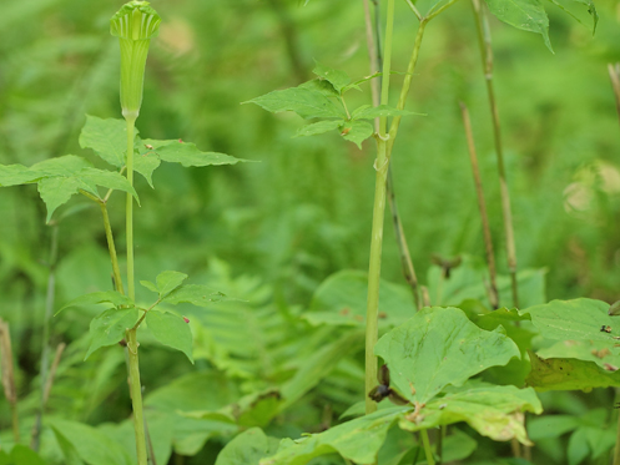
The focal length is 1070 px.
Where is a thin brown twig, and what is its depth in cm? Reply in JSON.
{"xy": [480, 206], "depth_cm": 74.0}
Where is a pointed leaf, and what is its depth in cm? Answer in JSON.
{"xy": [440, 352], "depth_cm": 55.3}
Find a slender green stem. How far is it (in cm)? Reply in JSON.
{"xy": [132, 335], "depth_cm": 58.3}
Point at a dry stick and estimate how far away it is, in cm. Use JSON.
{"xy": [376, 82], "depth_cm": 71.0}
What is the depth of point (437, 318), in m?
0.565
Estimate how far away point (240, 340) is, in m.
0.909
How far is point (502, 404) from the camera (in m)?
0.502
